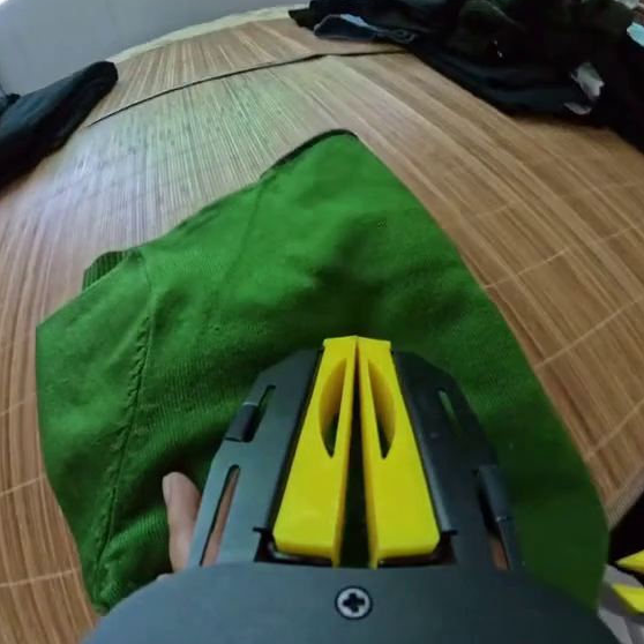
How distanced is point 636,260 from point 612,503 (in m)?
0.34

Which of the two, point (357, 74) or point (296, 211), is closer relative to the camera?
point (296, 211)

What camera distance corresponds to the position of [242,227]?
0.28 metres

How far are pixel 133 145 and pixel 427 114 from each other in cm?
55.3

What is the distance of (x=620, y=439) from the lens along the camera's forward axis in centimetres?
20.6

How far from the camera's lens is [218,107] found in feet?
1.87

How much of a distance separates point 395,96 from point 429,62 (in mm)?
296

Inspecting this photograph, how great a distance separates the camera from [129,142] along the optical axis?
1.774 feet

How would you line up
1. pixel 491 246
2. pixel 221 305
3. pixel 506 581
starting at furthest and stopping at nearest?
pixel 491 246
pixel 221 305
pixel 506 581

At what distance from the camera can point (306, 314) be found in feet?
0.75

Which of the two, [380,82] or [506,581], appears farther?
[380,82]

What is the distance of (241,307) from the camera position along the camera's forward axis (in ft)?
0.76

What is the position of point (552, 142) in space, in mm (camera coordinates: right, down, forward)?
(427, -359, 473)

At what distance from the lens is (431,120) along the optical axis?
49.4 cm

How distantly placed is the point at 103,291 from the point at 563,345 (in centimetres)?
43.4

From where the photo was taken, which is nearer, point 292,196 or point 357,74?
point 292,196

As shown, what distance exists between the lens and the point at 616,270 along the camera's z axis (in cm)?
30.5

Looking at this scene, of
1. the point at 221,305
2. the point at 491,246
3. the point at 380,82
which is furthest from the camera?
the point at 380,82

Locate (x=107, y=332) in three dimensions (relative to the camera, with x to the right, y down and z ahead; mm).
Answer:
(-172, 5, 232)

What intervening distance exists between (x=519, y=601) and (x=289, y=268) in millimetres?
237

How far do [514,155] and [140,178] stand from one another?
1.983 ft

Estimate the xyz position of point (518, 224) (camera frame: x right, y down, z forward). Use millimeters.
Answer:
(239, -126, 347)

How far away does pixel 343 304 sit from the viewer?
0.776 feet
